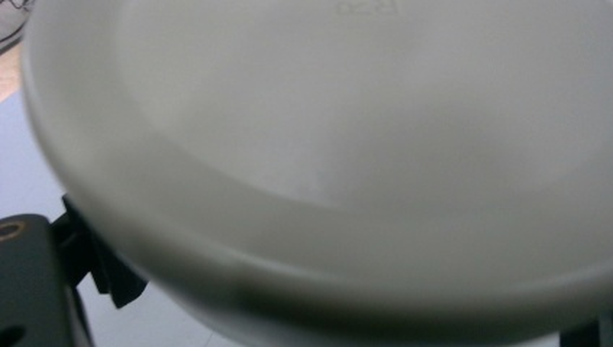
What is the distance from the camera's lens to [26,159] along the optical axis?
27.0 centimetres

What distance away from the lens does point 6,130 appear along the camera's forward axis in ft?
0.942

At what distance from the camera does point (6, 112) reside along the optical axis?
29.9cm

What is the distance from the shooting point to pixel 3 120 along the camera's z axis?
0.293 meters

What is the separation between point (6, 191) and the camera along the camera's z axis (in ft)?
0.830
